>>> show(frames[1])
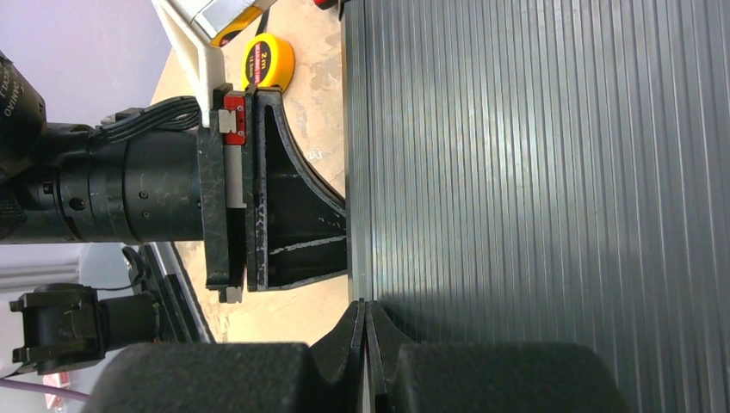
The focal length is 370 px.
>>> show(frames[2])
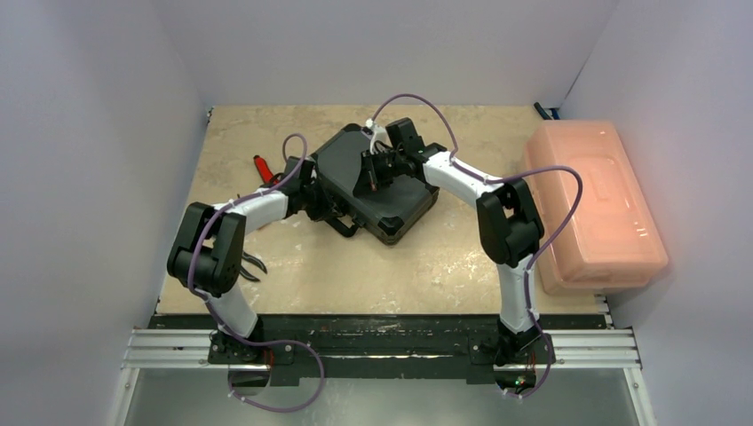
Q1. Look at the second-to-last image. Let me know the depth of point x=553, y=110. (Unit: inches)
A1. 4.6 in

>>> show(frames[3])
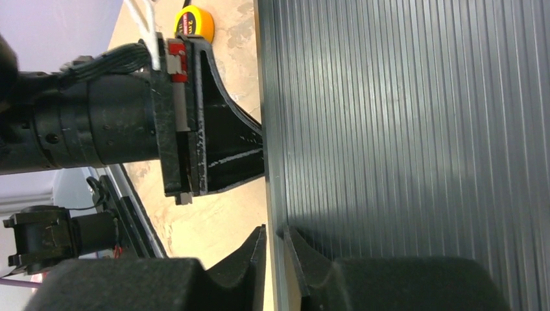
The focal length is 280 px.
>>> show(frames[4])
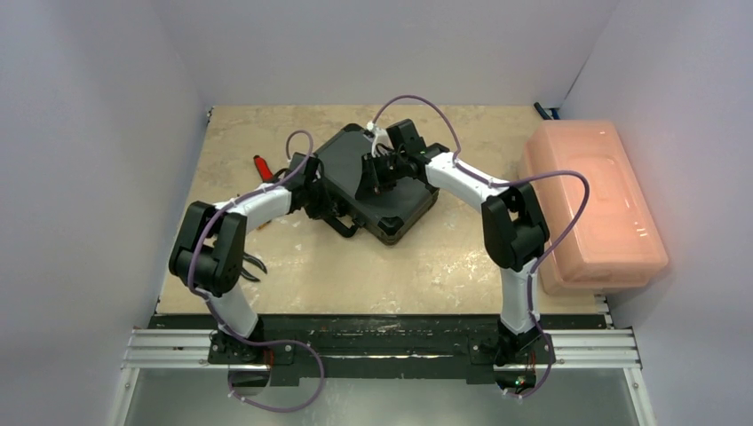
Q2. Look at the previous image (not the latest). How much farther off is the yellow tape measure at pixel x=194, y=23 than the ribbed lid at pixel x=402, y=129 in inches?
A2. 7.9 in

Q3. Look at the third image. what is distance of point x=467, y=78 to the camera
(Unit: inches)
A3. 4.3 in

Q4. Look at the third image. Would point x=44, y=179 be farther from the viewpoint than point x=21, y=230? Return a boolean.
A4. True

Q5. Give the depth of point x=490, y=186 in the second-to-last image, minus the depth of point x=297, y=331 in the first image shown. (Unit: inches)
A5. -8.9 in

